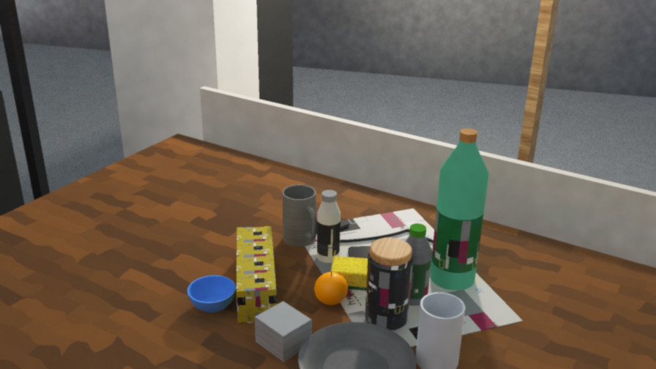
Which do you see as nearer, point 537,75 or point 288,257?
point 288,257

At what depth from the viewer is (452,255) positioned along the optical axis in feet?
4.315

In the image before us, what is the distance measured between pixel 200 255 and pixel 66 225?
33.3 centimetres

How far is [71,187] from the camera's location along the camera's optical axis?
171.2 centimetres

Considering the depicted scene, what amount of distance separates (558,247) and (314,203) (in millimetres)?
531

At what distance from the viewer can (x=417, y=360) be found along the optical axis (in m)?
1.158

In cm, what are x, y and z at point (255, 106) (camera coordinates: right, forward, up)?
(-20.7, 199.5, 22.2)

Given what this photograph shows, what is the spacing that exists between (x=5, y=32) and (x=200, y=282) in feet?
3.957

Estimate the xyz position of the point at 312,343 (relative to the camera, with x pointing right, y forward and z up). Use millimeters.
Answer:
(-25, 1172, -265)

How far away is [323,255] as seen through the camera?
1422mm

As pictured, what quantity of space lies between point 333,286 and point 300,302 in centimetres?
8.0

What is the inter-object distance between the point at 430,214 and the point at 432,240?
0.131 m

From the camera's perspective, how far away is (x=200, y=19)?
2.215m

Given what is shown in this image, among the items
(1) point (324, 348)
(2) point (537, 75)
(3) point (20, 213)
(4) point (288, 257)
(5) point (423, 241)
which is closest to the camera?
(1) point (324, 348)

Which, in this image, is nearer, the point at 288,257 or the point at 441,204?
the point at 441,204

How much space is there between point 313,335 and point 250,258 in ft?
0.690

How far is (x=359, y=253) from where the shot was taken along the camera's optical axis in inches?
56.93

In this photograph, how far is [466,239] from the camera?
1.298 meters

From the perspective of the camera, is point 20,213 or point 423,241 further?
point 20,213

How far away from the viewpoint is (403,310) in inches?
48.06

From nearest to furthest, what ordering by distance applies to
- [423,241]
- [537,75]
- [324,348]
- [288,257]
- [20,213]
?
[324,348] < [423,241] < [288,257] < [20,213] < [537,75]

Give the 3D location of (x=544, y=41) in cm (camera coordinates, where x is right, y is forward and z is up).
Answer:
(83.4, 270.6, 55.2)

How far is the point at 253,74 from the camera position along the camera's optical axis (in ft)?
7.994
